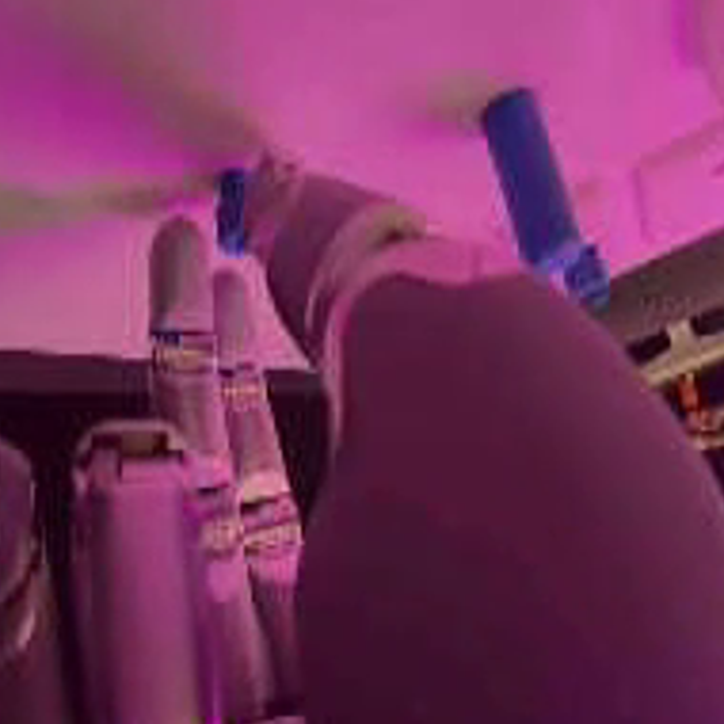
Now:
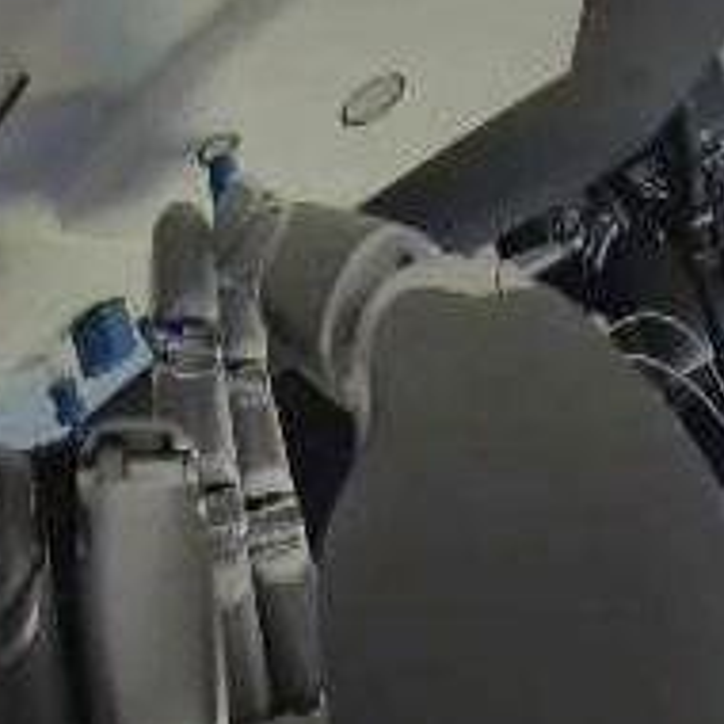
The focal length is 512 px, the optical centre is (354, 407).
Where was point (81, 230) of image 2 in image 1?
[635, 185]
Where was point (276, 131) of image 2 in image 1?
out of view
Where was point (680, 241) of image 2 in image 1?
out of view
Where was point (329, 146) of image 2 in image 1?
out of view
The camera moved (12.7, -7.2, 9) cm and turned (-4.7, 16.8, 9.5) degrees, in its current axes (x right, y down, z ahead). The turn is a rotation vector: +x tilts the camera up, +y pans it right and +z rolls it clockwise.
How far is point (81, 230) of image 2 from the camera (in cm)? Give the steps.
Match in image 1: (635, 185)
Lens distortion: too large to triangulate
Depth ~ 13.3 cm
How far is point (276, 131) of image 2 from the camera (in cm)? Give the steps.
Match in image 1: out of view, so can't triangulate
Depth ~ 14.0 cm
